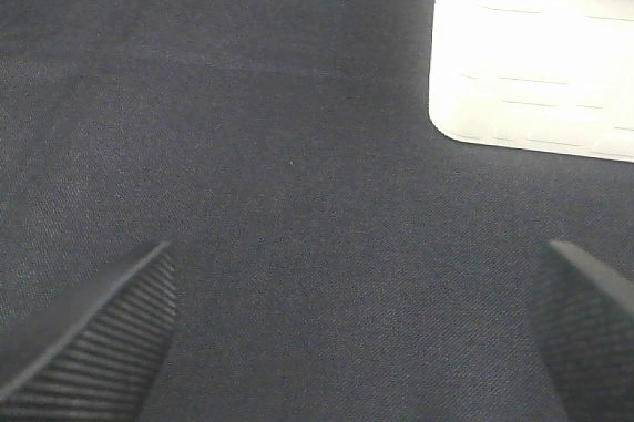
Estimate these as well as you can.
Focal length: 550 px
### Please estimate how far the box at x=565, y=35 lies ahead of the gripper tips along its pointing axis.
Options: 87 cm | 23 cm | 12 cm | 45 cm
23 cm

### Relative to where the hand is now, is the box at x=565, y=35 left or right?
Options: right | left
right

